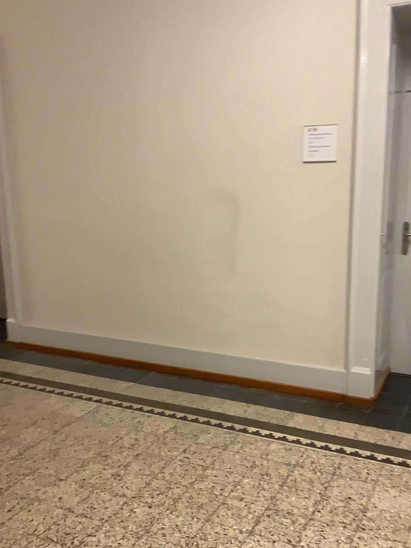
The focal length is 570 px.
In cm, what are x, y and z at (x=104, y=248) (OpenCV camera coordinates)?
(-77, -20, 441)

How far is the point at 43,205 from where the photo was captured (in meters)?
4.63

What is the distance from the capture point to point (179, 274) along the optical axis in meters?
4.14

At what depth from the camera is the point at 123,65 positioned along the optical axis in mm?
4053

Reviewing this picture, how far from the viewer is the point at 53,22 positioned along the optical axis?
426cm

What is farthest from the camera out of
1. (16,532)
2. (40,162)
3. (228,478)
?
(40,162)

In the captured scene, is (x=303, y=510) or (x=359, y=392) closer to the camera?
(x=303, y=510)

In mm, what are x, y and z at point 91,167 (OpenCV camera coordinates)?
(-859, -801, 4336)

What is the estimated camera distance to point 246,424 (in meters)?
3.38

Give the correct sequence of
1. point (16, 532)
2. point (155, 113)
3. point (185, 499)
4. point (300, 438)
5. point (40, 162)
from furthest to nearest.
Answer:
point (40, 162) > point (155, 113) > point (300, 438) > point (185, 499) > point (16, 532)

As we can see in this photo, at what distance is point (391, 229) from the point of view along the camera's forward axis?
3.82 m

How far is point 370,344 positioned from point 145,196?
1876mm

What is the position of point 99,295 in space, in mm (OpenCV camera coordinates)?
(-838, 176, 4521)

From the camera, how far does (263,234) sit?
149 inches

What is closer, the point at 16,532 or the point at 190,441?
the point at 16,532

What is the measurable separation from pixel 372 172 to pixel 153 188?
1.55 metres

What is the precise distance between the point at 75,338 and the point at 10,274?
2.78ft

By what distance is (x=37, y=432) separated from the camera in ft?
10.9

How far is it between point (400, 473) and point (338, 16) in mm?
2538

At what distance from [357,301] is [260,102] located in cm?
139

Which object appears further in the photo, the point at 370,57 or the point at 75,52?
the point at 75,52

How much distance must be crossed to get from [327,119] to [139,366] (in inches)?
88.2

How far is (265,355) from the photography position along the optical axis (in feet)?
12.9
